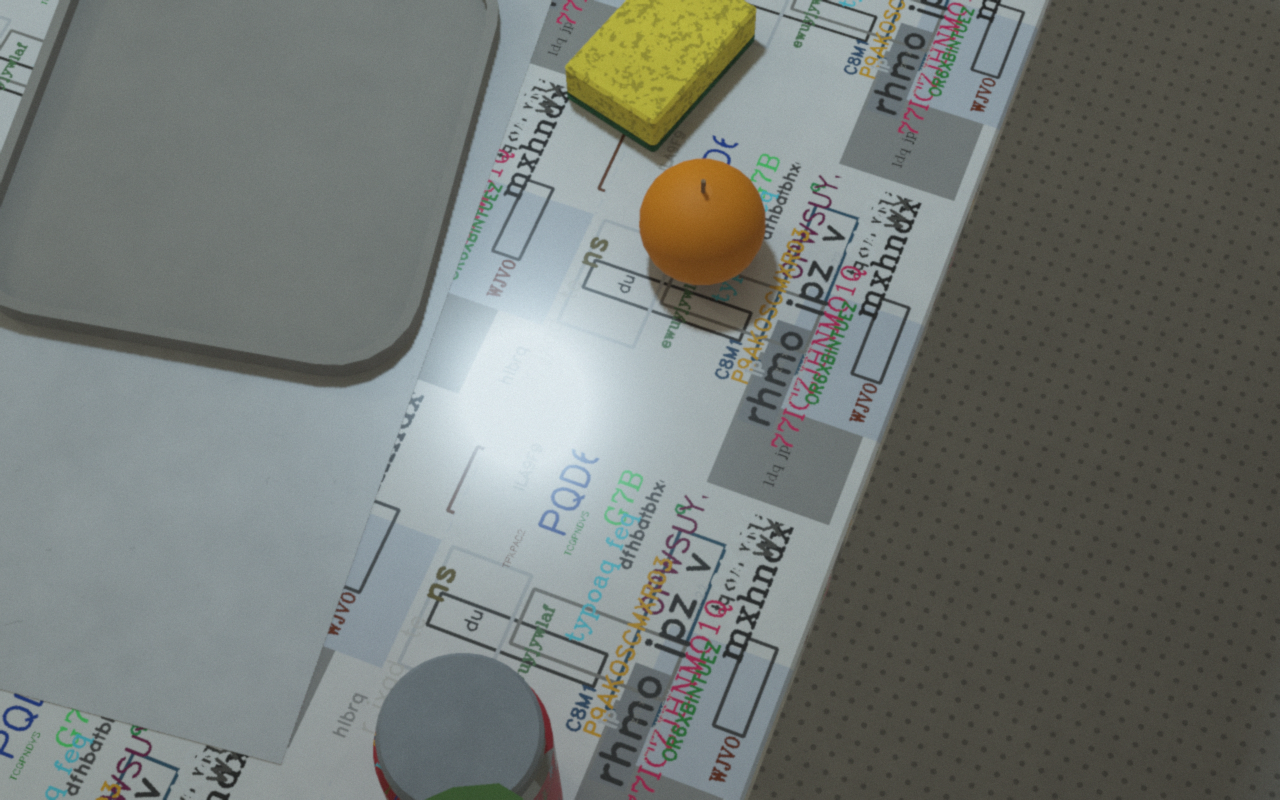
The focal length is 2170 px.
Query: Let me check the distance from pixel 211,29 to the sponge at 658,63.
A. 0.26 metres
B. 0.05 metres
C. 0.09 metres
D. 0.15 metres
Result: A
Query: Where along the depth axis is the sponge at 658,63, counting from the camera?
A. 0.67 metres
B. 1.19 metres
C. 2.10 metres
D. 3.71 metres
Result: B
Query: depth from camera for pixel 1226,632
A. 0.52 metres
B. 0.28 metres
C. 1.87 metres
D. 0.99 metres
Result: C
Query: distance from pixel 287,332 to pixel 367,752?
A. 0.06 metres
B. 0.03 metres
C. 0.12 metres
D. 0.23 metres
Result: D
Query: How far does pixel 345,156 sit from pixel 595,128?
A. 0.14 metres
B. 0.08 metres
C. 0.47 metres
D. 0.25 metres
Result: A
Query: How far off is pixel 65,0 from pixel 1226,632?
A. 0.77 metres
B. 1.13 metres
Result: B
